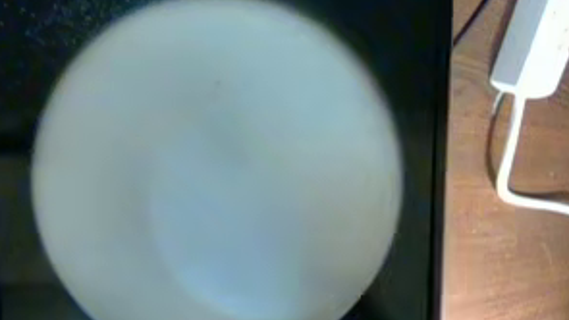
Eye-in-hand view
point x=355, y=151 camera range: 0.098 m
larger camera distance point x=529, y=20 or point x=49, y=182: point x=529, y=20
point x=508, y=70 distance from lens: 0.483 m
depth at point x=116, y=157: 0.091 m
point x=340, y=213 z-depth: 0.098 m
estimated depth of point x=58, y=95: 0.089 m
